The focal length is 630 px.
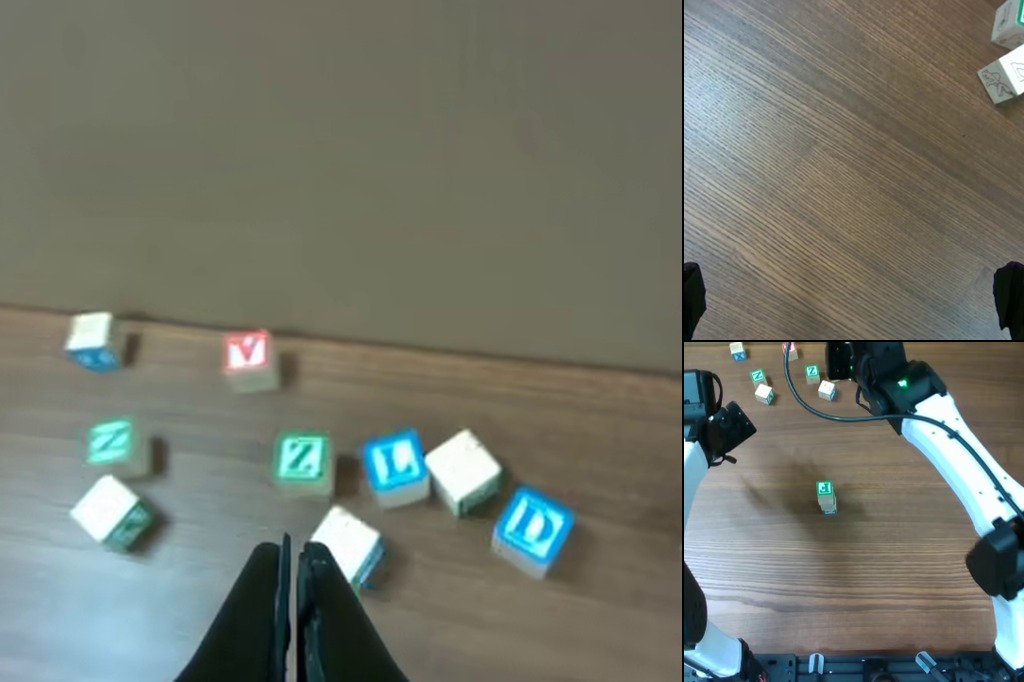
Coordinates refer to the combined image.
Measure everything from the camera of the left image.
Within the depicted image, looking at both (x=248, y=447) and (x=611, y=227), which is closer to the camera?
(x=611, y=227)

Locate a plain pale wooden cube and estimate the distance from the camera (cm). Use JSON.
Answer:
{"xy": [347, 544], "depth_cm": 33.6}

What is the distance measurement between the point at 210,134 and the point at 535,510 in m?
0.255

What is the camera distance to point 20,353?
484mm

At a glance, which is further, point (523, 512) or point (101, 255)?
point (101, 255)

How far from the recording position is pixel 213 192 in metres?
0.351

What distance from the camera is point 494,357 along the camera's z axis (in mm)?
424

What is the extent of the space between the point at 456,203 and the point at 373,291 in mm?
96

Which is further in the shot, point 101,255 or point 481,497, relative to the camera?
point 101,255

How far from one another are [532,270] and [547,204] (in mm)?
50

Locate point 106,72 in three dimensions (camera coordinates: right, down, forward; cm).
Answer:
(-11.3, -12.9, 29.4)

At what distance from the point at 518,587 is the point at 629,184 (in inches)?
8.30

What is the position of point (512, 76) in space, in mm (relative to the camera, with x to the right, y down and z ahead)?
(68, -105, 254)

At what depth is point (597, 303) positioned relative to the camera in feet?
1.184

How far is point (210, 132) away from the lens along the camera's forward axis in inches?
12.32

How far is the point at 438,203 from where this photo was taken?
321 mm

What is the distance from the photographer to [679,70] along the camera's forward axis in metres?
0.239

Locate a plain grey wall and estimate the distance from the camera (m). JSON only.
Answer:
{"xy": [298, 149], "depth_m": 0.311}

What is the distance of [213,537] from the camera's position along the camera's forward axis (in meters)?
0.379
